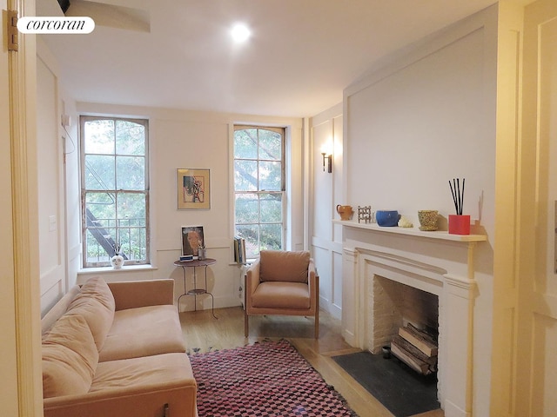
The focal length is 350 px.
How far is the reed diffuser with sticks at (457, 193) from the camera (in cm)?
214.5
